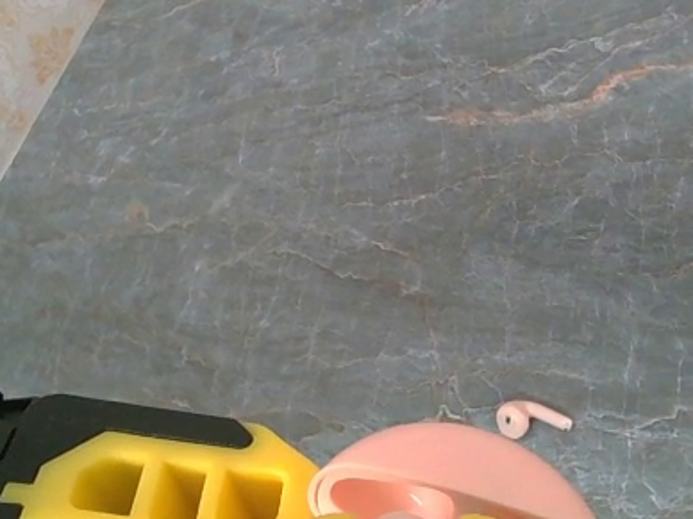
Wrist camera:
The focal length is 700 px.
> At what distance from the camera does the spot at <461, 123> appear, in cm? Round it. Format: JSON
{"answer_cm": 39}
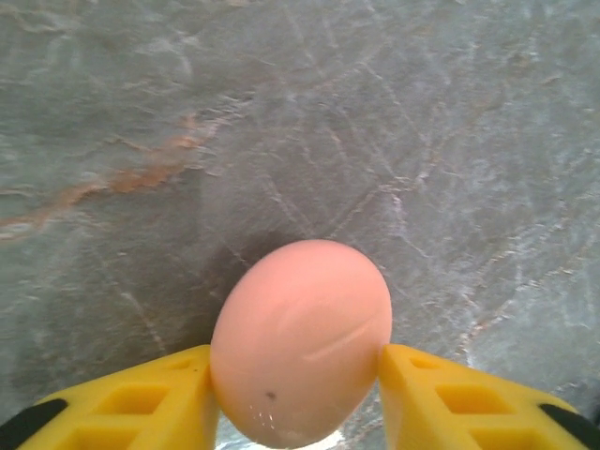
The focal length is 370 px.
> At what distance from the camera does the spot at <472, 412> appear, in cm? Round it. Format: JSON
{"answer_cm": 7}
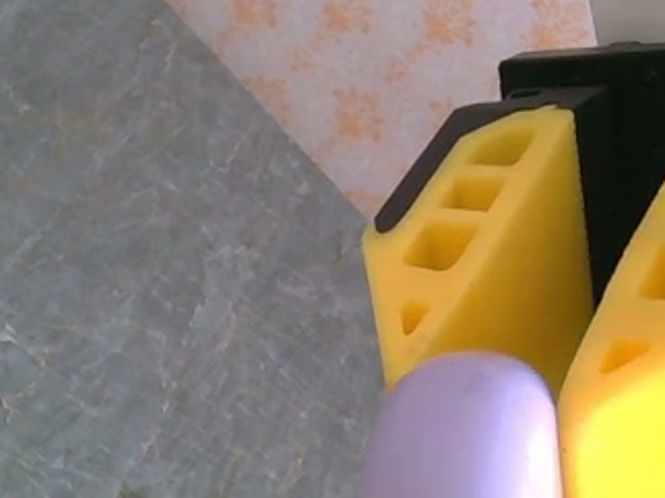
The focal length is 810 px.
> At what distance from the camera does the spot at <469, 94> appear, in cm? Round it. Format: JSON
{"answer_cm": 70}
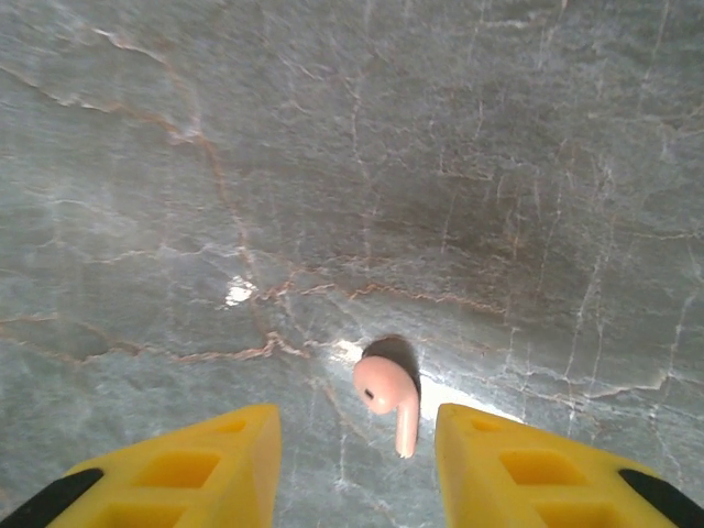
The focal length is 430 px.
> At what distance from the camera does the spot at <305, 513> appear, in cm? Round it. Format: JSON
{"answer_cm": 15}
